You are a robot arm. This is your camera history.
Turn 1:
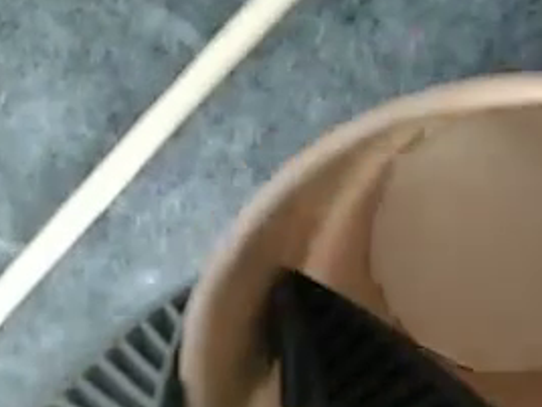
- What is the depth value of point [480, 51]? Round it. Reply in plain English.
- The z-distance from the camera to point [480, 51] is 0.15 m.
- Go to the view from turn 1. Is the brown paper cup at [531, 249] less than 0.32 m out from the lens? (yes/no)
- yes
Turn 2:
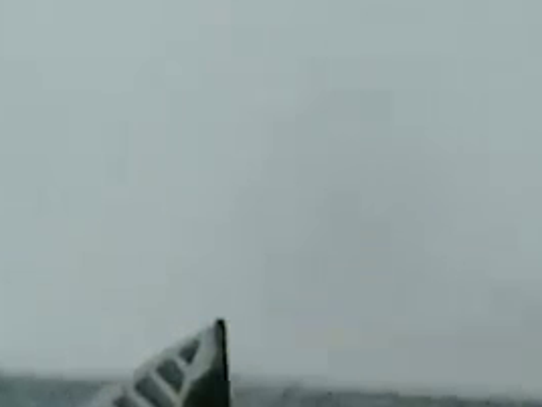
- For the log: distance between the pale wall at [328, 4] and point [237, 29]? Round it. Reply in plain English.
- The segment joining the pale wall at [328, 4] and point [237, 29] has a length of 0.04 m.
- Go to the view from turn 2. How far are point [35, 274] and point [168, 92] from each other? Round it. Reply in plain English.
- Between point [35, 274] and point [168, 92], the distance is 0.12 m.
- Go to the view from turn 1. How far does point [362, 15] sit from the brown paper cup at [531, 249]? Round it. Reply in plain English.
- The brown paper cup at [531, 249] and point [362, 15] are 0.05 m apart.
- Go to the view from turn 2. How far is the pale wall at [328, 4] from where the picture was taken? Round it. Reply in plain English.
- The distance between the lens and the pale wall at [328, 4] is 0.33 m.
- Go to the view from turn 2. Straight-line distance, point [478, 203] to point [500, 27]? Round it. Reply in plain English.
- Point [500, 27] lies at a distance from point [478, 203] of about 0.09 m.
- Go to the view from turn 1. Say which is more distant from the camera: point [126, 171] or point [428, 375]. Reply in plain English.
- Given point [126, 171] and point [428, 375], the farther one from the lens is point [126, 171].
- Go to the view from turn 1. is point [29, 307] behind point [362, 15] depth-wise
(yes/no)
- yes
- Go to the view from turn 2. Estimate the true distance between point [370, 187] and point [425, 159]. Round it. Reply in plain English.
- The 3D distance between point [370, 187] and point [425, 159] comes to 0.03 m.
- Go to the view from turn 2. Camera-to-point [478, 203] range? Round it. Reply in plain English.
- The distance between the lens and point [478, 203] is 0.41 m.
